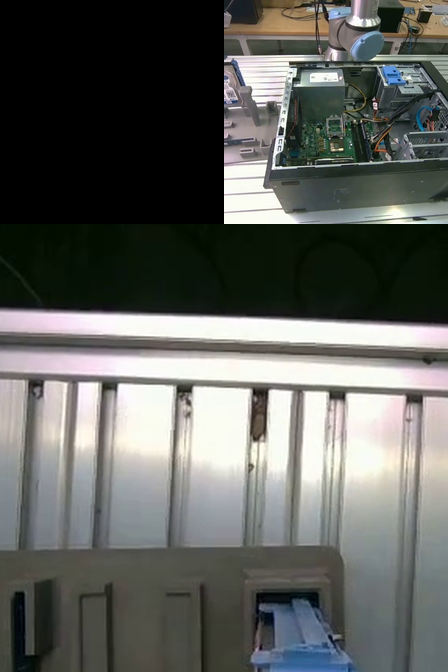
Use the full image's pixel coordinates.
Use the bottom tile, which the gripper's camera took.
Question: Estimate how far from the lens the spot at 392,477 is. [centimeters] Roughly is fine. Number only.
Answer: 32

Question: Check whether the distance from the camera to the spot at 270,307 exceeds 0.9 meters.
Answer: Yes

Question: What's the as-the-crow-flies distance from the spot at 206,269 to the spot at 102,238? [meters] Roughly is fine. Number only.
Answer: 0.21

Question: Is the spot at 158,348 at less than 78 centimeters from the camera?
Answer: Yes

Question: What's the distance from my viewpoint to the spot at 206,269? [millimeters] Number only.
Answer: 1199

